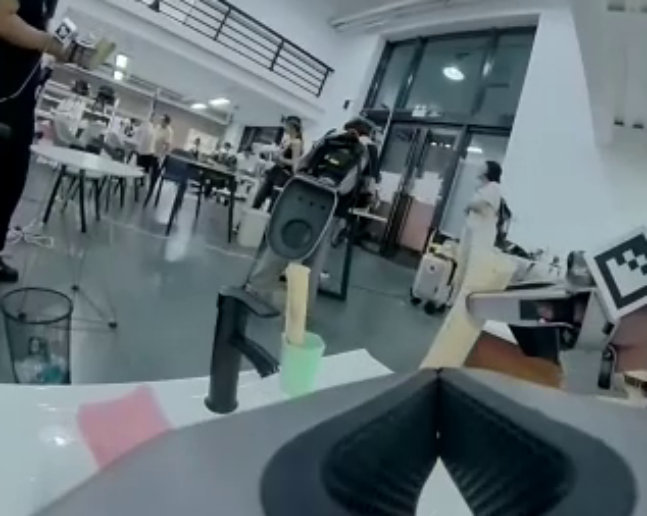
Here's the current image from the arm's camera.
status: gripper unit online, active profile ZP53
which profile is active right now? the active profile is ZP53.
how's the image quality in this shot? it's a bit soft and grainy with a cool tint, and the background looks blurry.
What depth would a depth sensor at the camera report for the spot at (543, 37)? 291 cm.
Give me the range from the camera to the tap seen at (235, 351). 43 cm.
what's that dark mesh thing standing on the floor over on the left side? a wire mesh trash bin
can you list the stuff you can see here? there's a black tap, a green cup, a pink patch on a white surface, a mesh bin, tables, a suitcase, several people and some big glass doors.
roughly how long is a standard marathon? about 42.2 km
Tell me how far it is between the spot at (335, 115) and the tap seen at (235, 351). 653 cm.
